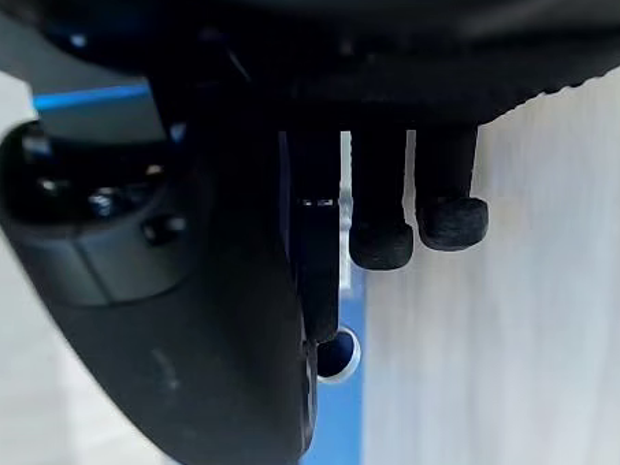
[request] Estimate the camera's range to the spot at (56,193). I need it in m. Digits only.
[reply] 0.054
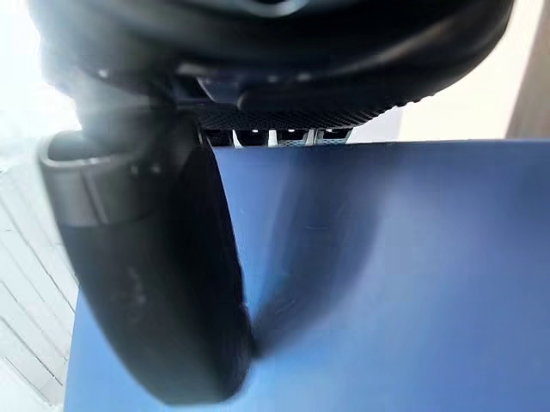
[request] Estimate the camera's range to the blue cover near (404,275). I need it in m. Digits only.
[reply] 0.080
